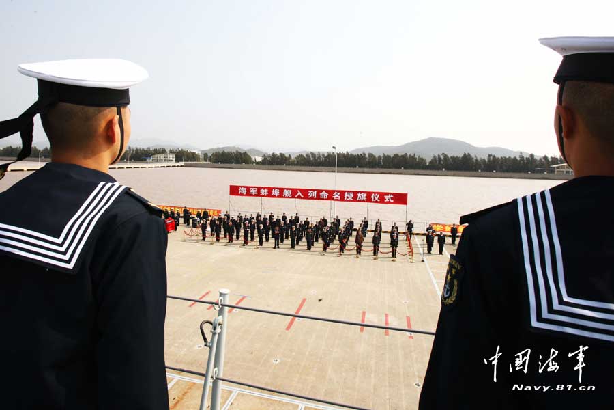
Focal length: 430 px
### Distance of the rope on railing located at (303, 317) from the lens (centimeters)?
211 centimeters

